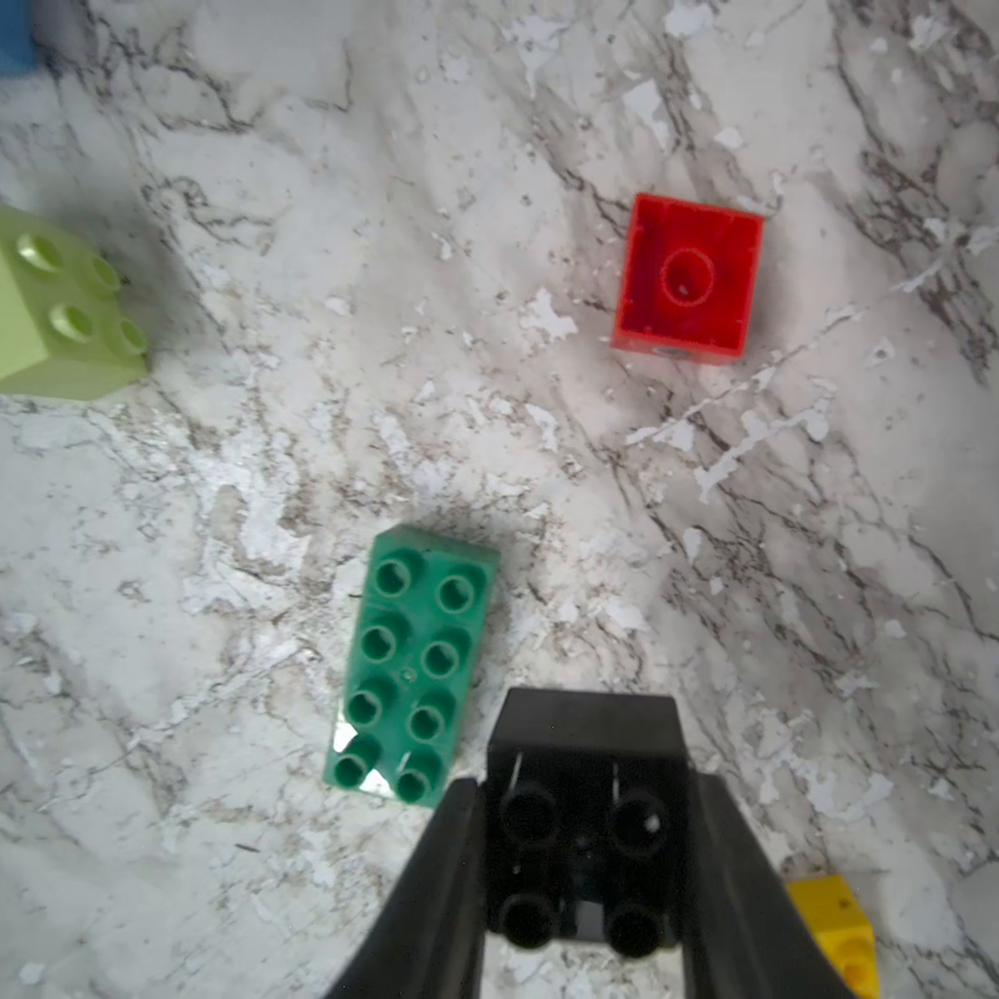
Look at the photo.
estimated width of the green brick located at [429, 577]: 3 cm.
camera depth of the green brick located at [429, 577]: 14 cm.
